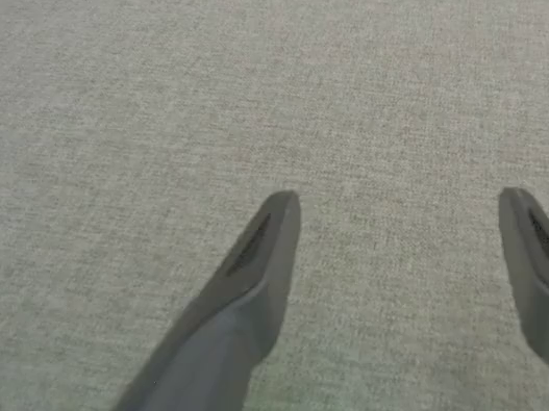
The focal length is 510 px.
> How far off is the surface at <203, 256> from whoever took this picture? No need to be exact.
15 cm
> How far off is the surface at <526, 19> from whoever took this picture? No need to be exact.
21 cm
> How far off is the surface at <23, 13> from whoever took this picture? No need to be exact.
26 cm
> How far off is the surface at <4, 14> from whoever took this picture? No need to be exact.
27 cm
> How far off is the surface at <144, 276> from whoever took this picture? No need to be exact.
15 cm
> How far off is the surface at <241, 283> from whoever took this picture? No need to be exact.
9 cm
